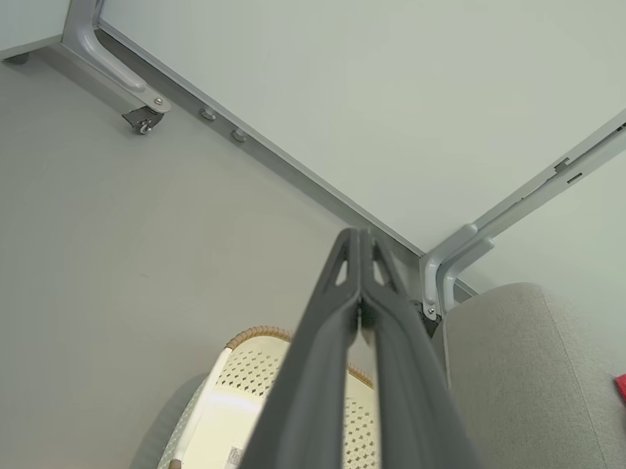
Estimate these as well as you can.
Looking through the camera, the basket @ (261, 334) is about 0.460 m away.
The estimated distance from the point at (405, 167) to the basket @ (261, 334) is 0.544 m.
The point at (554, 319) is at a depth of 0.594 m.
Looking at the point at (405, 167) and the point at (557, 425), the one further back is the point at (405, 167).
